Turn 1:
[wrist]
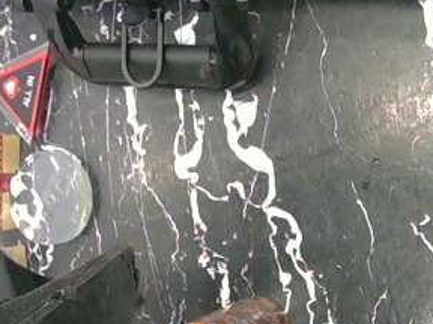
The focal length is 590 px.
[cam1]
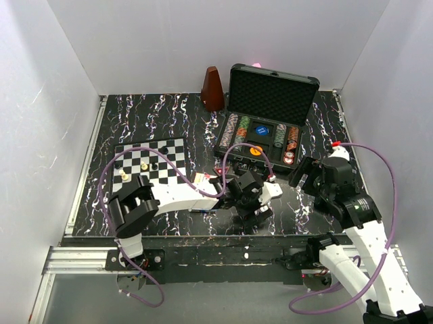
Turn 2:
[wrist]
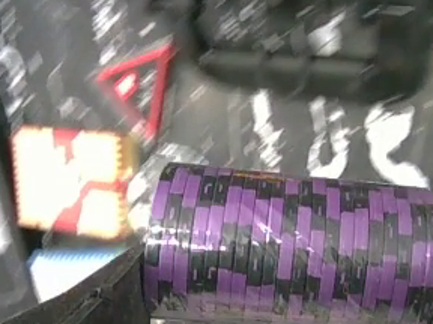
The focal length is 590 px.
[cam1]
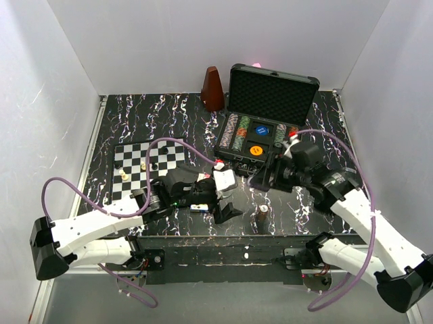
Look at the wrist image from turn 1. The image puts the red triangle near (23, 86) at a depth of 0.420 meters.
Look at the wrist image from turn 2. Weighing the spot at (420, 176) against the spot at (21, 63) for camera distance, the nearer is the spot at (420, 176).
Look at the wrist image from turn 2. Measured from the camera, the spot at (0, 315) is 0.465 meters away.
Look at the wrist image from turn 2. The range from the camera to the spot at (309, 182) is 0.146 meters.
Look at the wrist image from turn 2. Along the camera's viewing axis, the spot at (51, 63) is 0.433 meters out.
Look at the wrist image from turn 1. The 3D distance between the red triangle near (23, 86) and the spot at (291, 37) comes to 0.193 meters.
